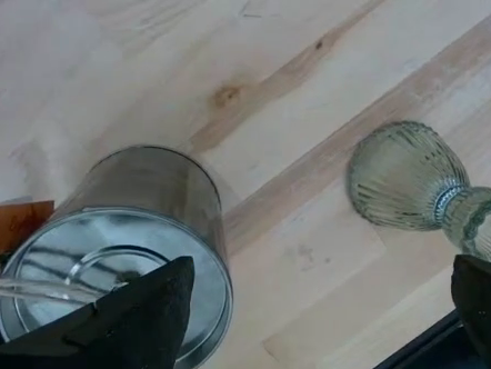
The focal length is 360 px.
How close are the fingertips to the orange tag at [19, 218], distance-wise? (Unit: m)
Roughly 0.103 metres
